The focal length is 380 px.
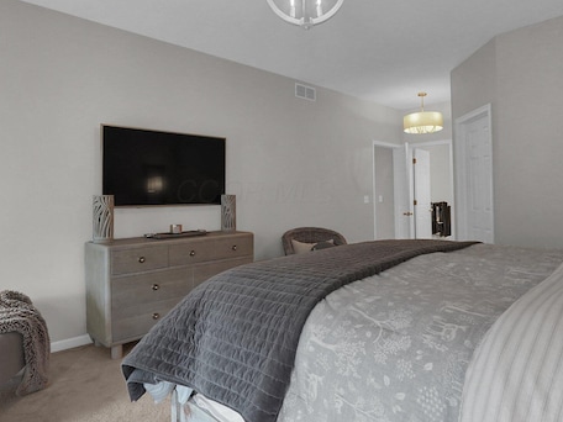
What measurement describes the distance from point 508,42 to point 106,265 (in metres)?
3.85

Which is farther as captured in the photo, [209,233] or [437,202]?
[437,202]

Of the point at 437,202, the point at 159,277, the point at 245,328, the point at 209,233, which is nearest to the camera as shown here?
the point at 245,328

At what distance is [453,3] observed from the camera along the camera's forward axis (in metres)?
2.88

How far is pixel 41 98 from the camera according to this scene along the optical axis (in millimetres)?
2688

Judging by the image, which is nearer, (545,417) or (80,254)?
(545,417)

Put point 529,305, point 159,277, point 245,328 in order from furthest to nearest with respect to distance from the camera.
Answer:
1. point 159,277
2. point 245,328
3. point 529,305

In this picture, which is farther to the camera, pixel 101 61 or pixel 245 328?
pixel 101 61

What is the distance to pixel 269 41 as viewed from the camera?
11.3 ft

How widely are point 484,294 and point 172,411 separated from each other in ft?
4.38

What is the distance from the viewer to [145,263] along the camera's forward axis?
2825 mm

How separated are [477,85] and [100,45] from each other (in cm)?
357

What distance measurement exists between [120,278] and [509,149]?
347 cm

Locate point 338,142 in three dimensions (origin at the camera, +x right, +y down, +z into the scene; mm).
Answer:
(769, -942, 5243)

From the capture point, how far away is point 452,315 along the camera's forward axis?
1.08m

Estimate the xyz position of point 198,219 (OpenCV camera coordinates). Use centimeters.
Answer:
(-82, 7, 369)

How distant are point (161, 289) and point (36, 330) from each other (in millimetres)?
933

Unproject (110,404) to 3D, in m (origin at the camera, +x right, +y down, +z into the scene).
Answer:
(-0.96, 1.08, 2.14)

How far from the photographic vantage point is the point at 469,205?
432 cm

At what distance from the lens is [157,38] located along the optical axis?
3292 millimetres

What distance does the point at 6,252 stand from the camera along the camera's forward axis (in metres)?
2.58

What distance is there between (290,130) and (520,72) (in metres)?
2.30

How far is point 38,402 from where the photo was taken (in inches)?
83.5
